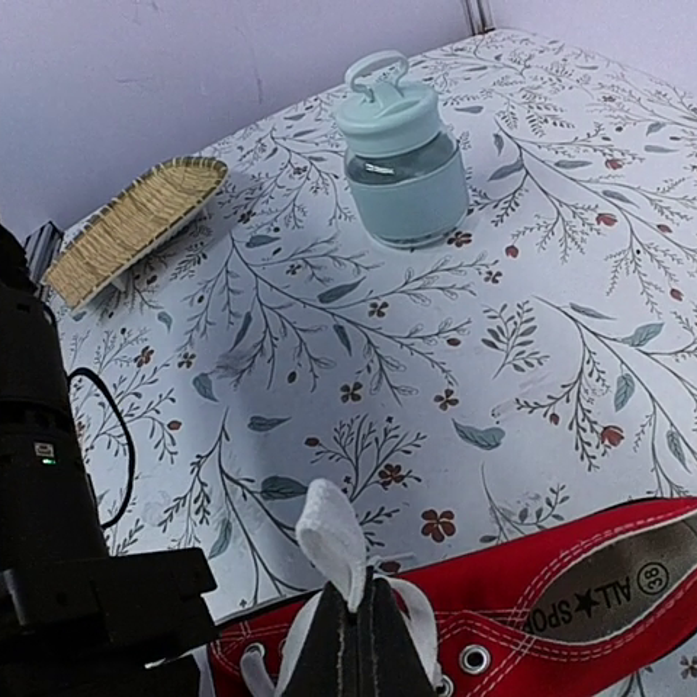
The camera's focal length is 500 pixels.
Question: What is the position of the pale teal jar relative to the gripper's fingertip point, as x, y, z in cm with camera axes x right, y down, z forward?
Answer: [3.0, -16.2, 19.7]

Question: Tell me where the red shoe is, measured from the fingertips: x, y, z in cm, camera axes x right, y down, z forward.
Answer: [7.8, 4.8, 6.4]

